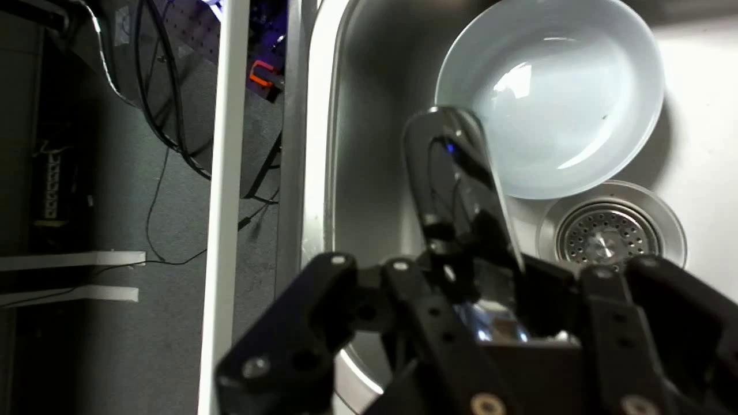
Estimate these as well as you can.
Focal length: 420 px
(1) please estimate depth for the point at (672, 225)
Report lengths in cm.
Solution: 36.3 cm
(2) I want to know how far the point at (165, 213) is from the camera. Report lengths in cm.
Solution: 182.6 cm
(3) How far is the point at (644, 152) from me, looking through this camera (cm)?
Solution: 37.5 cm
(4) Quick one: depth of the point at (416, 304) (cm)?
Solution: 9.8 cm
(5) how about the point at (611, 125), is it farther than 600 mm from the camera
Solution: no
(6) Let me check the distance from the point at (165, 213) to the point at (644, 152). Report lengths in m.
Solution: 1.840 m
